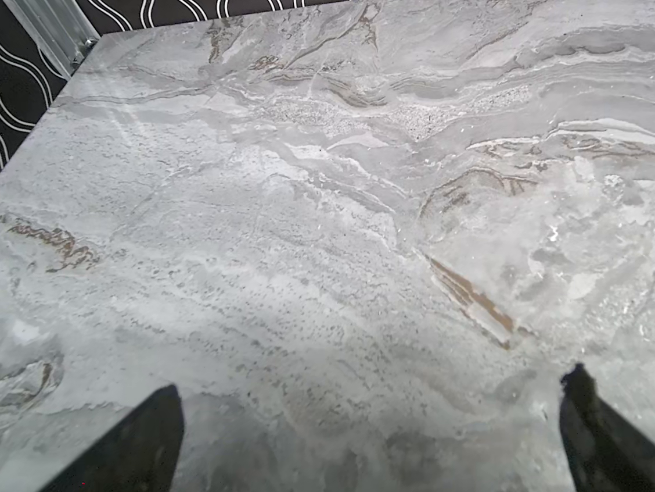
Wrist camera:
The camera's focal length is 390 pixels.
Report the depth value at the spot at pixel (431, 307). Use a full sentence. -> The distance from the camera to the spot at pixel (431, 307) is 17.6 cm.
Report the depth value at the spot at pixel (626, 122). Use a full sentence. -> The distance from the camera to the spot at pixel (626, 122) is 20.5 cm.
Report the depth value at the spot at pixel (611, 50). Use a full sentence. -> The distance from the camera to the spot at pixel (611, 50) is 24.2 cm.
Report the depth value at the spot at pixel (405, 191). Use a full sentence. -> The distance from the camera to the spot at pixel (405, 191) is 21.4 cm.
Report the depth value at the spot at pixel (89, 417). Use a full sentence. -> The distance from the camera to the spot at pixel (89, 417) is 18.9 cm.
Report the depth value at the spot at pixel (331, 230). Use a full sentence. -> The distance from the camera to the spot at pixel (331, 230) is 21.1 cm.
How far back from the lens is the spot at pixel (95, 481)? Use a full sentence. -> The camera sees the spot at pixel (95, 481) at a depth of 7.5 cm.
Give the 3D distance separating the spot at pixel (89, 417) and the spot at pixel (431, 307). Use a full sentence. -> The vector from the spot at pixel (89, 417) to the spot at pixel (431, 307) has a length of 15.2 cm.
